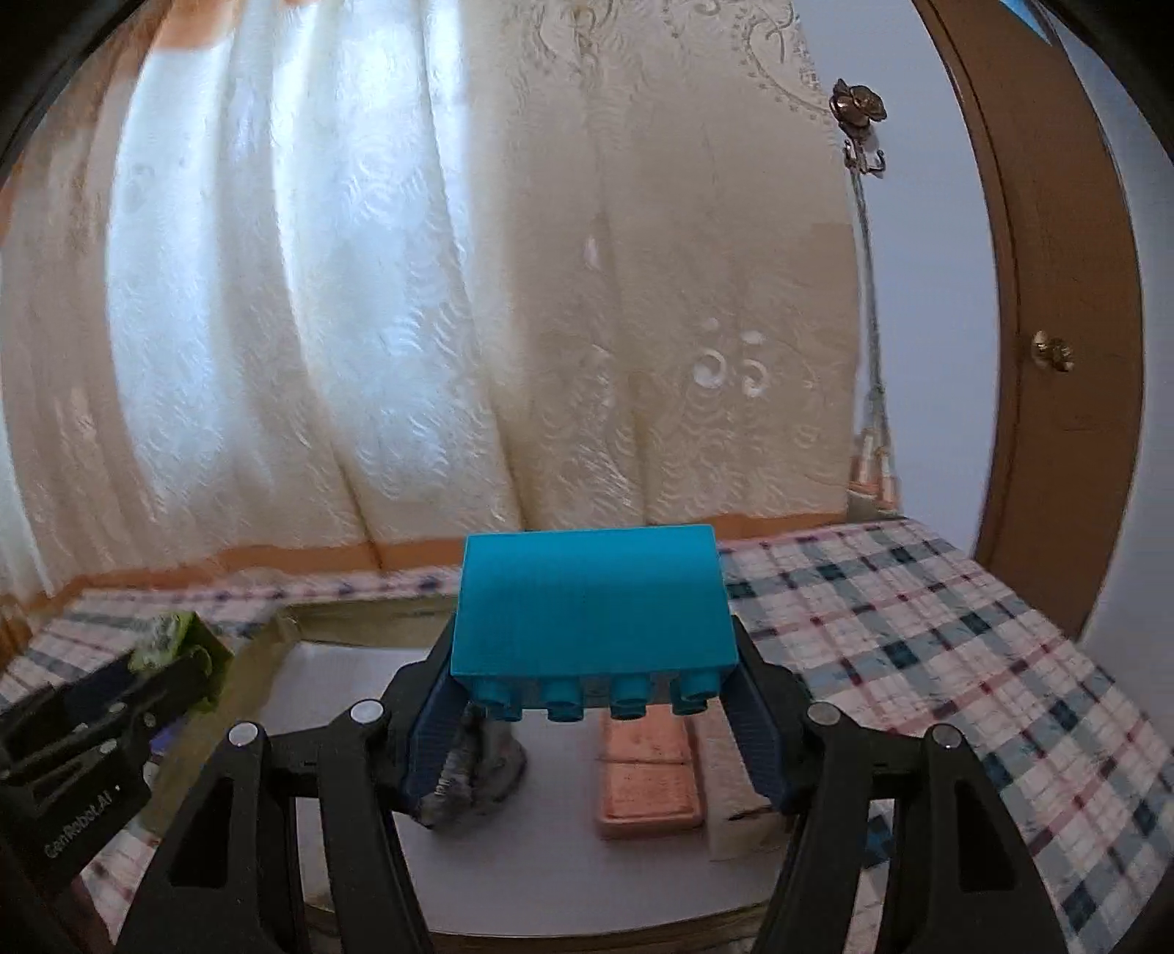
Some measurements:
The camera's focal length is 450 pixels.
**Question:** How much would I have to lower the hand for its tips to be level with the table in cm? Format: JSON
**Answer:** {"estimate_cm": 11.0}

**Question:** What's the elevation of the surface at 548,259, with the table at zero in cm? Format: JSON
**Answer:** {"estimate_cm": 24.6}

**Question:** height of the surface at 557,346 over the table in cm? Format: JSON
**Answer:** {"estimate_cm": 17.9}

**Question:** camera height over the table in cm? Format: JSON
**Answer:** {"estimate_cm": 19.4}

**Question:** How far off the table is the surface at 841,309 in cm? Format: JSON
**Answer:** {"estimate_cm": 20.6}

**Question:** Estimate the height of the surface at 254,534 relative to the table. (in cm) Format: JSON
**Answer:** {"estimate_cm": 4.7}

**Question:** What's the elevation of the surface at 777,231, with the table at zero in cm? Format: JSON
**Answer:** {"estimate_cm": 26.6}

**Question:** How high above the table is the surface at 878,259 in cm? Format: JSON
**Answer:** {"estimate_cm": 26.9}

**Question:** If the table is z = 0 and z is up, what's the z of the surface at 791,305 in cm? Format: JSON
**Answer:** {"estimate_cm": 20.6}

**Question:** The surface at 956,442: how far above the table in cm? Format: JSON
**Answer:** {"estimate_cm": 5.8}

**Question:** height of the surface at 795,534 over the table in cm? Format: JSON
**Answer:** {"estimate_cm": 0.0}

